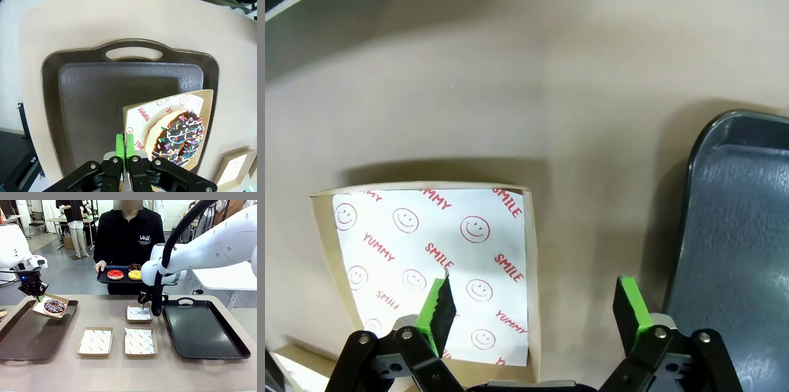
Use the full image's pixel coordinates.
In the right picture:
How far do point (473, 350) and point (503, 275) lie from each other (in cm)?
7.8

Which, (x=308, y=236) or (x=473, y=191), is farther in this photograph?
(x=308, y=236)

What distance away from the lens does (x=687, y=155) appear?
14.5 cm

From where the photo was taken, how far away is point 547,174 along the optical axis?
6.16 inches

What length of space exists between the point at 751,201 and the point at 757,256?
1.70 inches

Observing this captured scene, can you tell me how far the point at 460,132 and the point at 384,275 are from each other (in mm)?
117

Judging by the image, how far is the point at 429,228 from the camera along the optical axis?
0.174m

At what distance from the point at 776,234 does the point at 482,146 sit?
19.8 centimetres

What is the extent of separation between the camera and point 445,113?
0.494 ft

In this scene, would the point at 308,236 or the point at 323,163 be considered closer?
the point at 323,163

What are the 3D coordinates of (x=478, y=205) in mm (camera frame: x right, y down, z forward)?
(-28, 2, 165)

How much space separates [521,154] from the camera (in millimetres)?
154

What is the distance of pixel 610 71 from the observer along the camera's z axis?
0.135 metres

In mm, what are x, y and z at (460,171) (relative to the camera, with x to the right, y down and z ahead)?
(-38, -17, 161)

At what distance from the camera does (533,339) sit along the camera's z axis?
0.620 feet

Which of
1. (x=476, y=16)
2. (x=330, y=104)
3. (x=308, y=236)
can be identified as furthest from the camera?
(x=308, y=236)

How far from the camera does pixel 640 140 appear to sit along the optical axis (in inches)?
5.73
